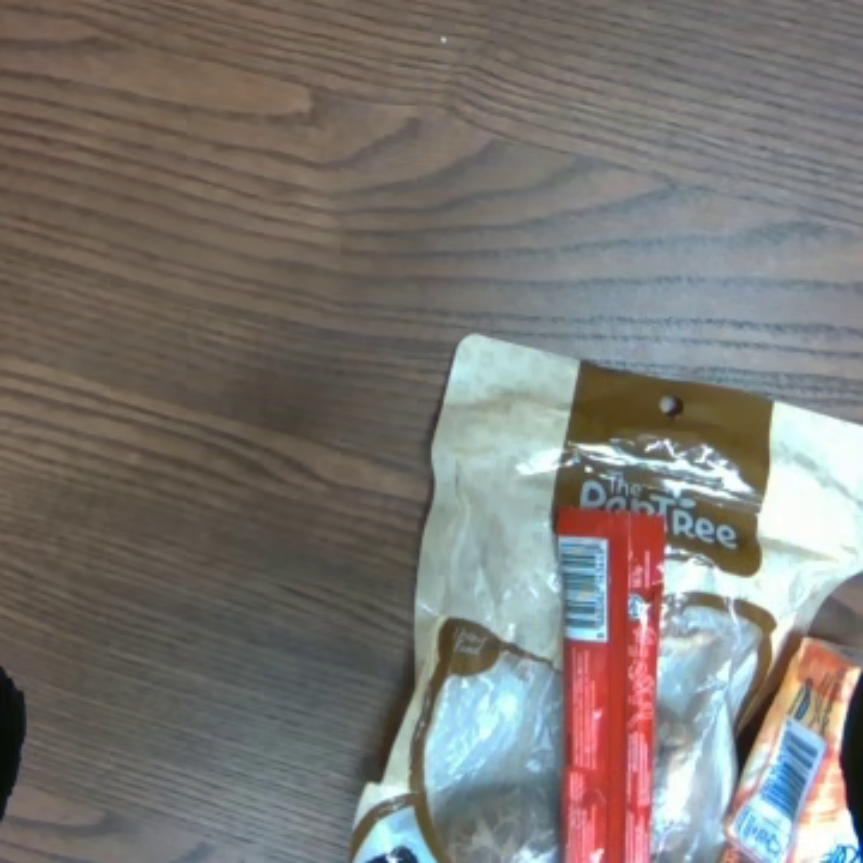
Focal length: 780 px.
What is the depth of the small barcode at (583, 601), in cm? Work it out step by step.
True size ≈ 3.2 cm
Edge pixels: (583, 538), (583, 638)
Size in the image = 638 − 538 = 100 px
Distance = focal length × true size ÷ size in the image = 780 × 3.2 ÷ 100 = 25.0 cm
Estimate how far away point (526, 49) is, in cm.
27.3
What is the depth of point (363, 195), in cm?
28.0
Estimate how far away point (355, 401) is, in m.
0.284
